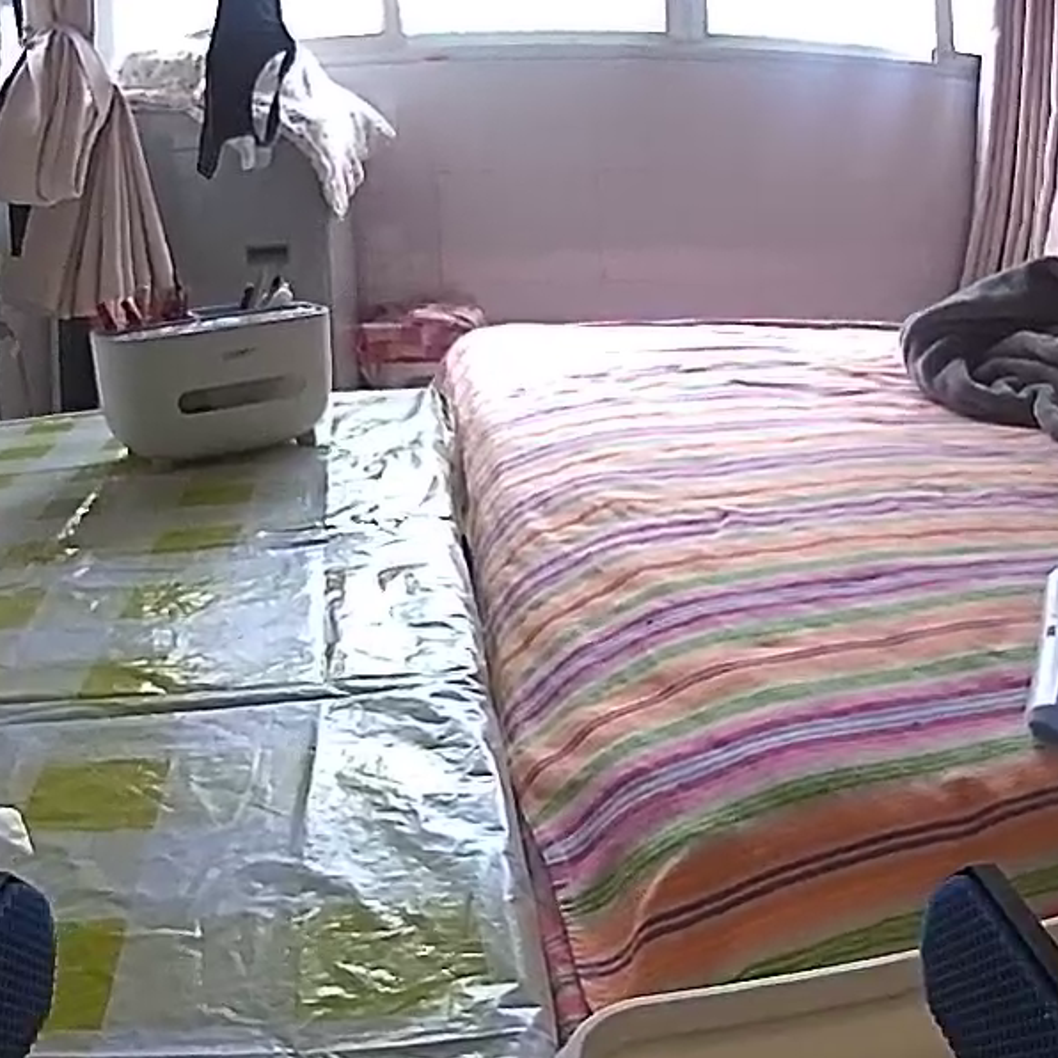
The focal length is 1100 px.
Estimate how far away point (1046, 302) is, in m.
0.995
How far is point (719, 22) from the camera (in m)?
2.637
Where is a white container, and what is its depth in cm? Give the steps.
Pixel: (215, 382)
Opposite edges: (100, 402), (330, 369)
Size in pixels = √((330 - 100)² + (402 - 369)²) = 232 px
True size ≈ 20.4 cm
Depth = focal length · true size / size in pixels = 1100 · 20.4 / 232 = 96.7 cm
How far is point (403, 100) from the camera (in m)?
2.615
